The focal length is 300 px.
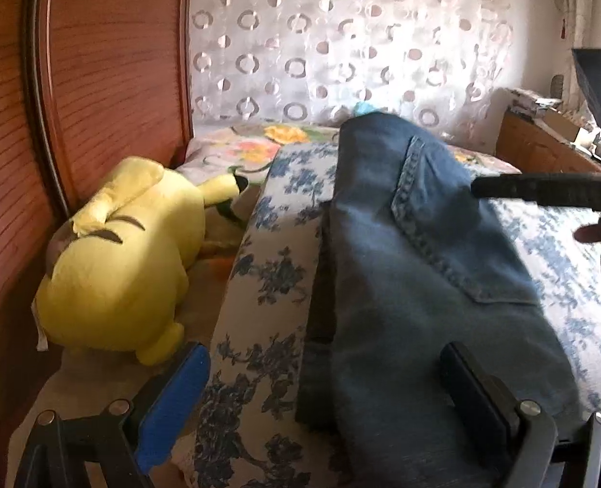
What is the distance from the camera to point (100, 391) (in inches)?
12.90

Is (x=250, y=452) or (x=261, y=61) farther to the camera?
(x=261, y=61)

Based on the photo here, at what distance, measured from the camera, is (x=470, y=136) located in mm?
1891

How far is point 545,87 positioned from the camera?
154.1cm

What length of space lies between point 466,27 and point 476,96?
0.542 m

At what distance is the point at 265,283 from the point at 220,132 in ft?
3.375

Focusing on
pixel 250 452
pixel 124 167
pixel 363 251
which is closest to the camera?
pixel 250 452

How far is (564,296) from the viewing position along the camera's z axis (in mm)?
202

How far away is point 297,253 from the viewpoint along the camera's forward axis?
23.7 cm

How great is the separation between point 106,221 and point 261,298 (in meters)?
0.329

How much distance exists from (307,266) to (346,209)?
0.202 feet

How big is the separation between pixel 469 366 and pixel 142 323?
0.369m

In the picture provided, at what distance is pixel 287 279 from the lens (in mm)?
213

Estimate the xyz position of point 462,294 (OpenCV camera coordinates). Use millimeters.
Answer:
(83, 25, 135)

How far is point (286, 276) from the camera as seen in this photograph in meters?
0.216

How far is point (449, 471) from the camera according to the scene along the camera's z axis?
6.7 centimetres

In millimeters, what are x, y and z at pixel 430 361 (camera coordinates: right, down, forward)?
(53, 48, 107)

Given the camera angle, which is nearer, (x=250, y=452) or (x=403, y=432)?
(x=403, y=432)

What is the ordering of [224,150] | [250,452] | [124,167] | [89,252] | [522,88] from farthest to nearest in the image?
[522,88] → [224,150] → [124,167] → [89,252] → [250,452]

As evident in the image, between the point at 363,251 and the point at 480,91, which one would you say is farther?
the point at 480,91

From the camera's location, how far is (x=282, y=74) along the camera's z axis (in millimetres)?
1764

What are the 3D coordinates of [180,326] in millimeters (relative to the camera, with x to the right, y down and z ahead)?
(-180, 118, 407)

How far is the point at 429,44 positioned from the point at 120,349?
2.218m
